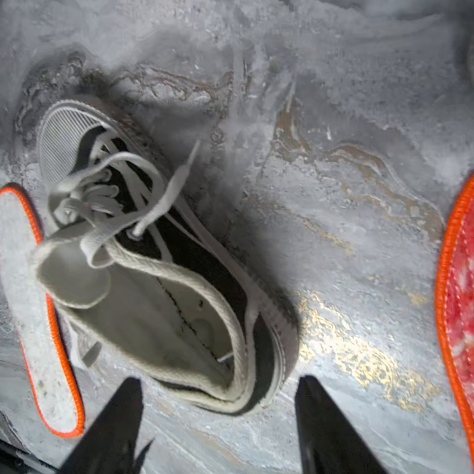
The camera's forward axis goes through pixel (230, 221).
Query: Estimate where the insole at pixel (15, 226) is relative to the camera in 3D, returning x, y, z in centimeters with axes x right, y down, z forward.
Result: [-20.1, 1.0, 31.3]
Query: What would the camera-frame (x right, y down, z forward) coordinates of the shoe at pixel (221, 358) be, in centimeters, if you shifted the origin to the gripper's fingertips?
Result: [-0.1, 3.6, 11.1]
